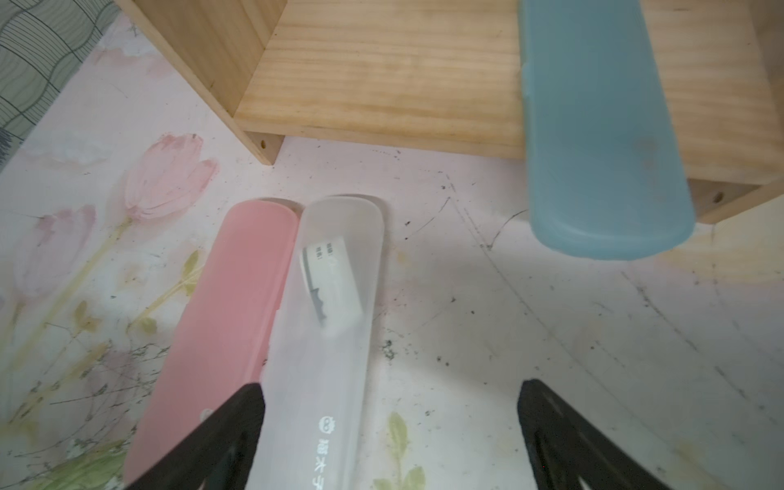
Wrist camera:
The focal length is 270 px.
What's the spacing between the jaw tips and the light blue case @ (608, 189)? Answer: About 149 millimeters
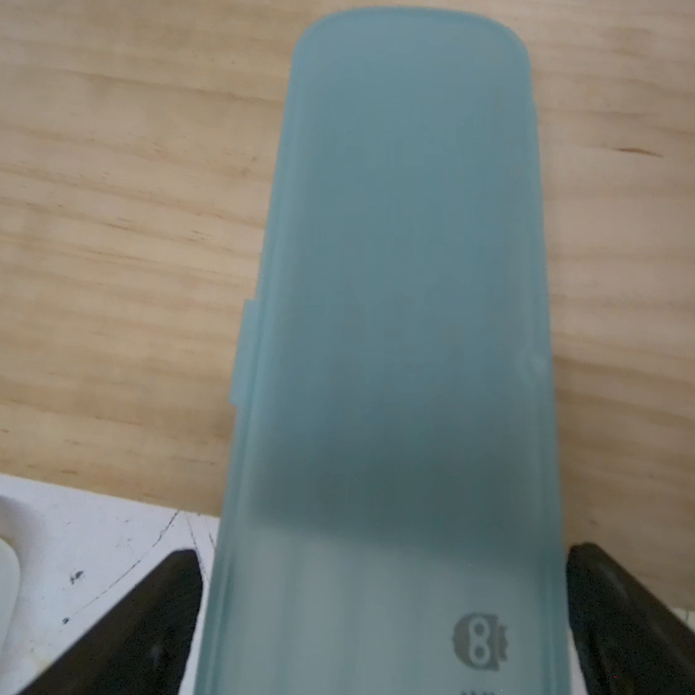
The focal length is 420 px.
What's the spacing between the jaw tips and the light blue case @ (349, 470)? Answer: About 23 millimeters
